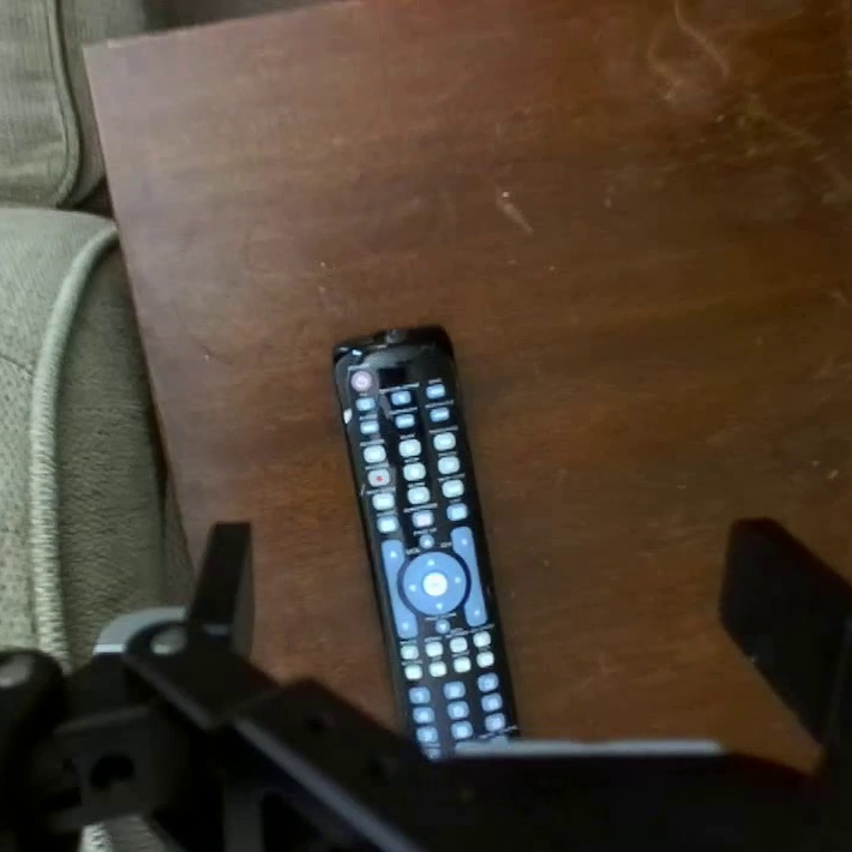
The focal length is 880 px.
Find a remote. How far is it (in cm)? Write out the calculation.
Location: (394, 367)
Endpoints: (368, 552), (484, 531)
Apparent size = √((484 − 368)² + (552 − 531)²) = 118 px
Actual size ≈ 5.0 cm
Depth = focal length × actual size / apparent size = 880 × 5.0 / 118 = 37.3 cm
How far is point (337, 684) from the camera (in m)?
0.392
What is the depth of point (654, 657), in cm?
40.7
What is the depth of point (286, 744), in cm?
8.8
